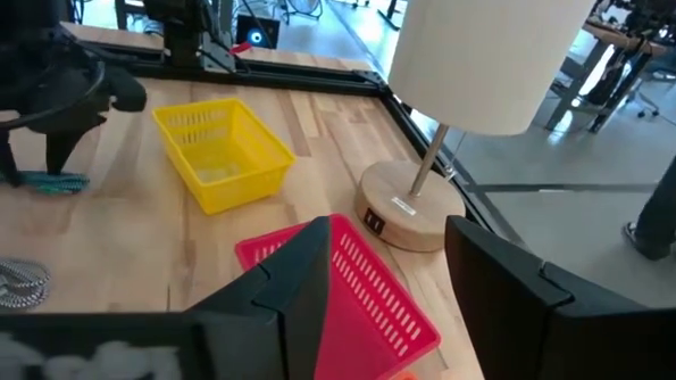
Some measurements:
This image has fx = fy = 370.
**which way would the yellow basket at (228,154) have to go, left or right, to be in the middle of the frame horizontally?
A. right B. left**
A

**If the robot picked up the yellow basket at (228,154), which horizontal direction would it need to carry it to reach the red basket at (380,333)?
A. right B. left**
A

**To get the red basket at (380,333) to the yellow basket at (228,154), which way does it have to go in the frame: down or up?
A. down B. up**
B

**The yellow basket at (228,154) is fixed. To meet it, should the red basket at (380,333) go farther from the camera or closer to the camera? Choose one of those two.
A. farther B. closer**
A

